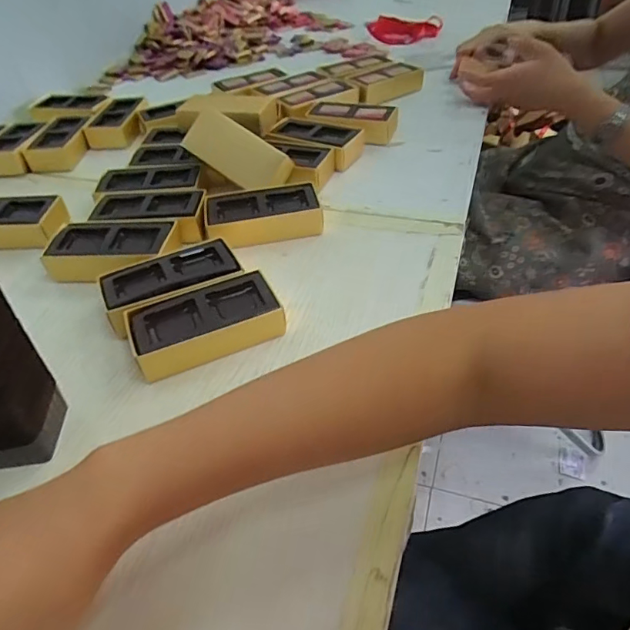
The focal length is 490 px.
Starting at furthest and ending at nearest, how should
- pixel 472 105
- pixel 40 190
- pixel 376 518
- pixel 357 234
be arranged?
pixel 472 105, pixel 40 190, pixel 357 234, pixel 376 518

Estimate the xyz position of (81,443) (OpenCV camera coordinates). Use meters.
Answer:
(-0.161, 0.088, 0.339)

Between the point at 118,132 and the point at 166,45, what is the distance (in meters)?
0.431

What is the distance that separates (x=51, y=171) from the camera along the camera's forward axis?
2.109ft

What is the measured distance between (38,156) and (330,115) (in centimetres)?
38.1

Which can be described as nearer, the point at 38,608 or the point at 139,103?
the point at 38,608

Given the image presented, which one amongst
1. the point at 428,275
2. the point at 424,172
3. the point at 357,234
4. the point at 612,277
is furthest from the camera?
the point at 612,277

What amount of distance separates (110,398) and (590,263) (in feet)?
2.339

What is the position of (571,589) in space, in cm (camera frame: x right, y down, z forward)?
(19.7, 21.1, 37.7)

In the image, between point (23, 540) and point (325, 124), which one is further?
point (325, 124)

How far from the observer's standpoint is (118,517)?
0.694 feet

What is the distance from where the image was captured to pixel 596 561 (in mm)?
390

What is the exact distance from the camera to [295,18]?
1.120 metres

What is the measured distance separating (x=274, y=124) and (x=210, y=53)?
16.91 inches

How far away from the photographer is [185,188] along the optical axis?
523 millimetres

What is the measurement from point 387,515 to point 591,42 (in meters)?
0.875

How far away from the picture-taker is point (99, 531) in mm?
208

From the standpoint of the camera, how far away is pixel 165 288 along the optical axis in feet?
1.325

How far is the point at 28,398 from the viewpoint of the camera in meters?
0.308

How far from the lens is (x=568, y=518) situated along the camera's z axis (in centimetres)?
44.6

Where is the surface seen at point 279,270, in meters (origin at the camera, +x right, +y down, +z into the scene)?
(-0.033, -0.042, 0.466)

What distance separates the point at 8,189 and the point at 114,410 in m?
0.447
